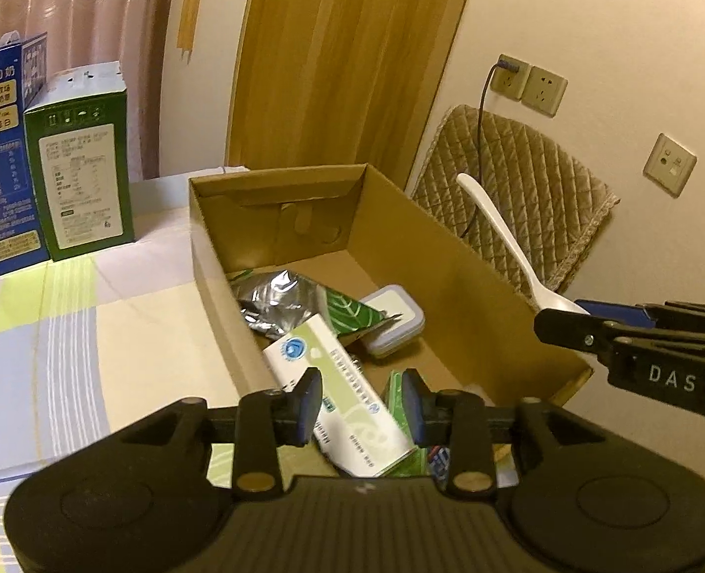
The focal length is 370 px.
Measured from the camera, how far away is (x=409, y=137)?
0.868 m

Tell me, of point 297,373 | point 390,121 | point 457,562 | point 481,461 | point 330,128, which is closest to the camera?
point 457,562

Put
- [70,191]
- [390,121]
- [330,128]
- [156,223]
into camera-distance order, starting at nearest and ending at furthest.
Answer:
[70,191], [156,223], [330,128], [390,121]

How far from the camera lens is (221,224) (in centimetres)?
37.3

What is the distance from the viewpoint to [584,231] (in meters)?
0.562

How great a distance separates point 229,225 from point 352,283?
16.8 cm

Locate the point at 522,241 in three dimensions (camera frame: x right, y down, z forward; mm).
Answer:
(335, -89, 672)

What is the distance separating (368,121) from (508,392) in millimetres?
652

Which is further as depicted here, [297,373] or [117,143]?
[117,143]

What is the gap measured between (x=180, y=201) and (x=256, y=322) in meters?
0.290

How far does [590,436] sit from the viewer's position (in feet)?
0.226

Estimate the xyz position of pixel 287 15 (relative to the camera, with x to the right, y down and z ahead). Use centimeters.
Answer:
(-11.4, -45.7, 49.5)

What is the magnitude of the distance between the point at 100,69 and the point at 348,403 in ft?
1.898

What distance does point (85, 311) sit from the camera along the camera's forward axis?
0.329 metres

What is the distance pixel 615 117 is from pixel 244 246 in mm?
673

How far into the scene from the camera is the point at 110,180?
357 millimetres

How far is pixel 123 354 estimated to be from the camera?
0.308 metres

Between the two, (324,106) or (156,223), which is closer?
(156,223)

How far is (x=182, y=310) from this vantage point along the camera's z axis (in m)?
0.369

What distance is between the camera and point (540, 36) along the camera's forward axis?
56.1 cm

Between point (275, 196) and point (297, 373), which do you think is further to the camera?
point (275, 196)

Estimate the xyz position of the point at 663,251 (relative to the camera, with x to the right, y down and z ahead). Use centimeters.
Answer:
(57.2, -6.6, 50.2)

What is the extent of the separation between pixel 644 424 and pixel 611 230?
0.436 metres
